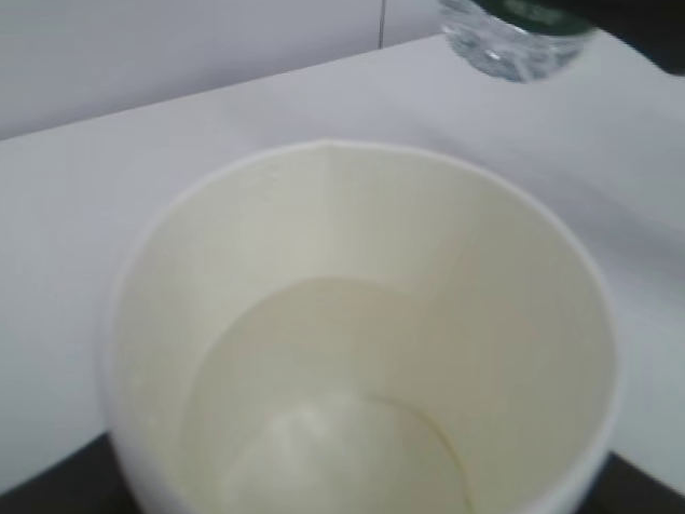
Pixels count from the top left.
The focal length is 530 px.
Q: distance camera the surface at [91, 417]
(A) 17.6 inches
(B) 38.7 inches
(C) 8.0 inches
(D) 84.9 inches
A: C
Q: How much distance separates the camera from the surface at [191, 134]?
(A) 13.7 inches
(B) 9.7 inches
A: A
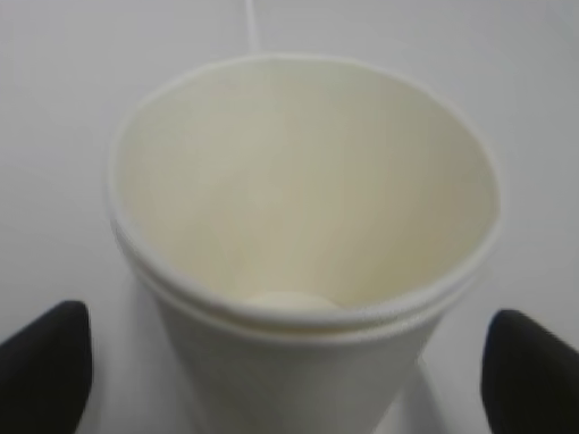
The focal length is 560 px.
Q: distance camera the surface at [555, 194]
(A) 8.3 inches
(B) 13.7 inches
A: A
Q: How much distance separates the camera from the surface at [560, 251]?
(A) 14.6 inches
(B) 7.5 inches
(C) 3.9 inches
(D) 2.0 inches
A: B
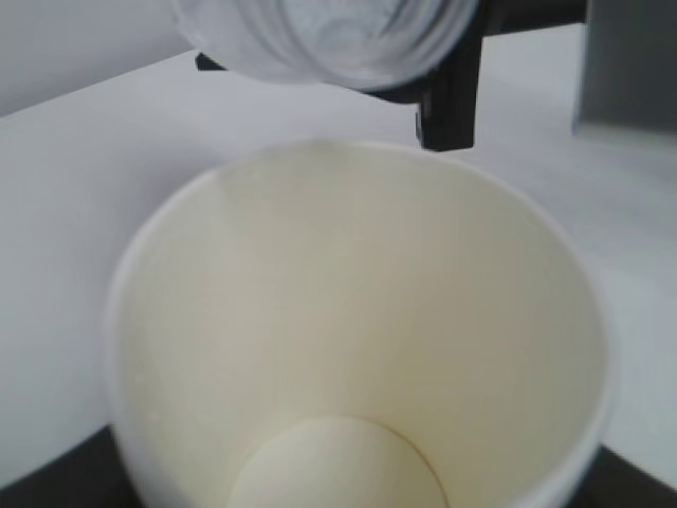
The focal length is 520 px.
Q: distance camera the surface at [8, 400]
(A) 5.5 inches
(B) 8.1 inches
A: B
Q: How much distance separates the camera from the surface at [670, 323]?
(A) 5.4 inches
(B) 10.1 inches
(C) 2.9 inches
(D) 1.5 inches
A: B
